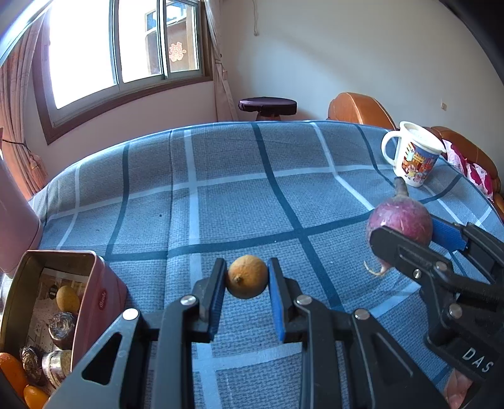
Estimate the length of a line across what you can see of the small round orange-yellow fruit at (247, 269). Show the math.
True size ≈ 2.6 cm
Edge pixels: (247, 254), (247, 299)
Size in pixels = 299 - 254 = 45 px
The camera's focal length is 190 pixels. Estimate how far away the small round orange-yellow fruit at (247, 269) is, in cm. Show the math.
Distance from the camera = focal length · true size / size in pixels = 190 · 2.6 / 45 = 11.0 cm
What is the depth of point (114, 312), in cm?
11.1
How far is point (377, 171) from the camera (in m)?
0.279
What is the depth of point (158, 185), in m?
0.241
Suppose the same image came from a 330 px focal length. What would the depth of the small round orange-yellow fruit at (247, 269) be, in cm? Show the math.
Distance from the camera = focal length · true size / size in pixels = 330 · 2.6 / 45 = 19.1 cm
